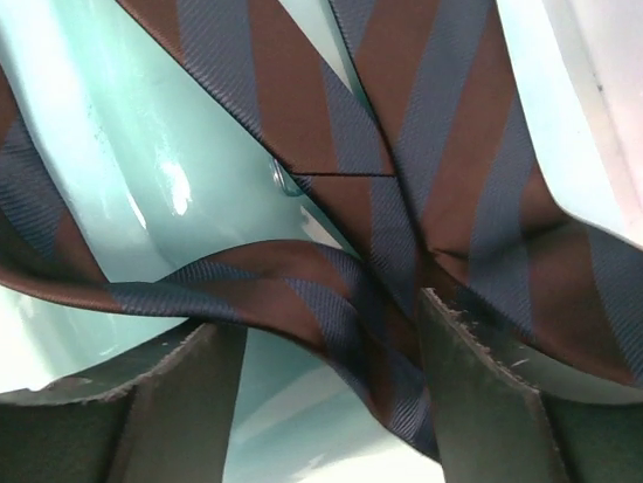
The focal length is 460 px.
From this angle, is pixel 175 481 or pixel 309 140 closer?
pixel 175 481

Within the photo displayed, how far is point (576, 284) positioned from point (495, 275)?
0.085 ft

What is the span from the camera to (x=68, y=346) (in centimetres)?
14.0

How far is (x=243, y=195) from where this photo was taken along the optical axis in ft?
0.476

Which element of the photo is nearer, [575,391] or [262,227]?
[575,391]

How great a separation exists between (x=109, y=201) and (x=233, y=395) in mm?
68

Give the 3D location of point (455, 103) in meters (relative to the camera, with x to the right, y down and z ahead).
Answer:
(0.045, -0.047, 0.153)

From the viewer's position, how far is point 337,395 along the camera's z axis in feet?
0.525

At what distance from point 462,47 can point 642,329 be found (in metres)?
0.107

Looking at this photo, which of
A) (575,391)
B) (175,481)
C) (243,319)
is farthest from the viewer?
(243,319)

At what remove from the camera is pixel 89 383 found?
2.98 inches

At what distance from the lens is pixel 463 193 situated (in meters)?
0.154

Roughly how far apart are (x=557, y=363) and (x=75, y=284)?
0.372 feet

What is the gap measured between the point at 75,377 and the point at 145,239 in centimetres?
6.4

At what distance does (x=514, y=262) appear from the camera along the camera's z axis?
0.500 feet

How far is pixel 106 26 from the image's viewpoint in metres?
0.132

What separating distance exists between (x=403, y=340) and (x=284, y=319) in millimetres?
48

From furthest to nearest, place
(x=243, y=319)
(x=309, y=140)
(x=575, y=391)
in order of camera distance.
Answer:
(x=309, y=140), (x=243, y=319), (x=575, y=391)

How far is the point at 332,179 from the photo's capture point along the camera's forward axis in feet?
0.471

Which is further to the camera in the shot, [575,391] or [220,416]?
[220,416]

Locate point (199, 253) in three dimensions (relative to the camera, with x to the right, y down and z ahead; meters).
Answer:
(-0.038, 0.004, 0.142)

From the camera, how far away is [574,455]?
2.12 inches

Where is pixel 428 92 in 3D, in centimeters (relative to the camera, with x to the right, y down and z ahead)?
(3.5, -4.9, 15.1)
